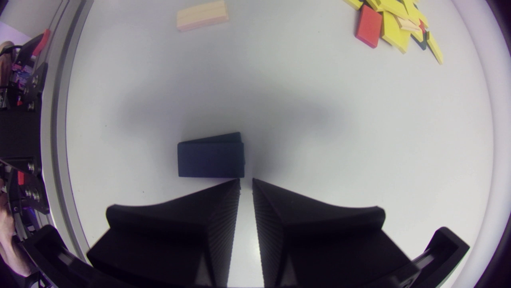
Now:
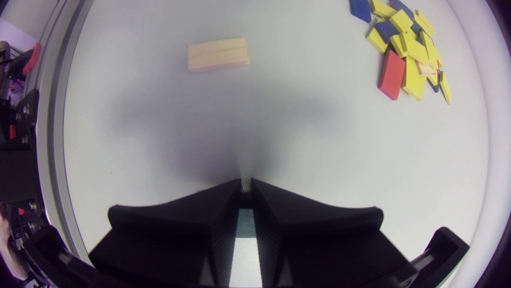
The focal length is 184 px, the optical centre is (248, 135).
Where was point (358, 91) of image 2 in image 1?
[334, 38]
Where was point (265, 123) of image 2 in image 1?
[243, 64]
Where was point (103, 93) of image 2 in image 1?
[105, 59]
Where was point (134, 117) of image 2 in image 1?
[130, 73]
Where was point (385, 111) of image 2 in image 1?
[366, 57]
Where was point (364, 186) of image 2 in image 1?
[353, 128]
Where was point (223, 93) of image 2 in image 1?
[206, 44]
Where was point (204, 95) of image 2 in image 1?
[190, 47]
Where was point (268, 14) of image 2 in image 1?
out of view
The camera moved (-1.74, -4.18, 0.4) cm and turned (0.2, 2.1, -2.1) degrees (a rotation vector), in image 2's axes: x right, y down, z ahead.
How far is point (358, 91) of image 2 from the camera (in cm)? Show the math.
Match in image 1: (334, 38)
Lens distortion: too large to triangulate
Estimated depth ≈ 12.1 cm
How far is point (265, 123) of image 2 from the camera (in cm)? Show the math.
Match in image 1: (243, 64)
Lens distortion: small
With the camera's turn undone = (243, 64) rotated by (-0.2, -2.1, 2.1) degrees = (239, 64)
Parallax in y = 64 − 123 = -59 px
Pixels from centre = 64 − 135 = -71 px
Depth = (focal length × move down − pixels from centre × move ahead) ÷ parallax = (184 × (-4.18) − (-71) × 0.4) ÷ (-59) = (-769.12 − (-28.4)) ÷ (-59) = -740.72 ÷ (-59) = 12.6 cm
